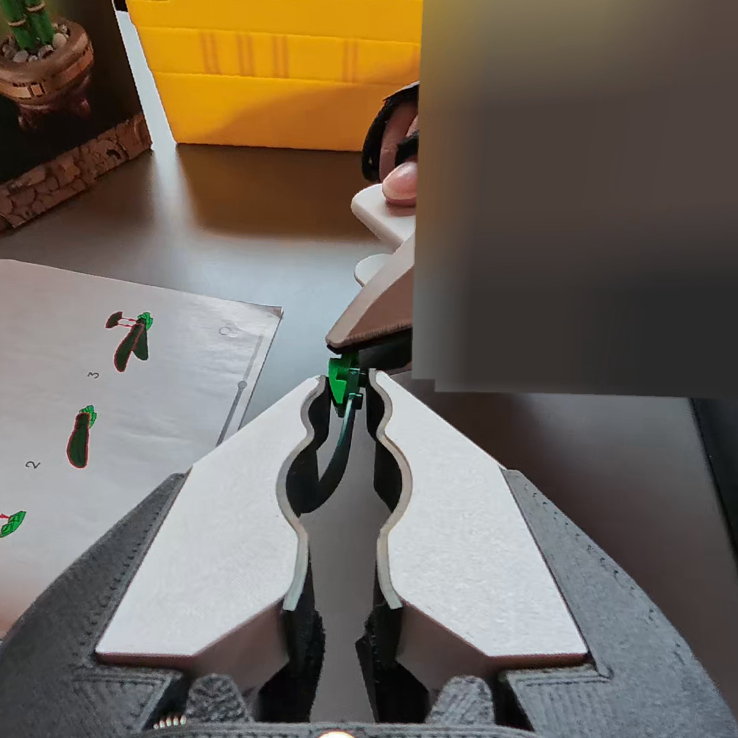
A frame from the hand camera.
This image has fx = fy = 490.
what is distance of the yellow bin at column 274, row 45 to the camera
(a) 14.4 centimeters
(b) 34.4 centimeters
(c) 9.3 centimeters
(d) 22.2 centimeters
b
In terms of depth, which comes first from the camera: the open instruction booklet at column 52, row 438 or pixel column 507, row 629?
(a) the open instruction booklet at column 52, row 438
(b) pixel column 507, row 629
b
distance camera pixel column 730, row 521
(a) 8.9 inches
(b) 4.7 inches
a
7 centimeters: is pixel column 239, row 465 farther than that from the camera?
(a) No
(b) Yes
b
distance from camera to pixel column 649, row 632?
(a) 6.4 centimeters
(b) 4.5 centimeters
a
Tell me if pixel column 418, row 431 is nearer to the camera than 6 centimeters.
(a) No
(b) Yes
a
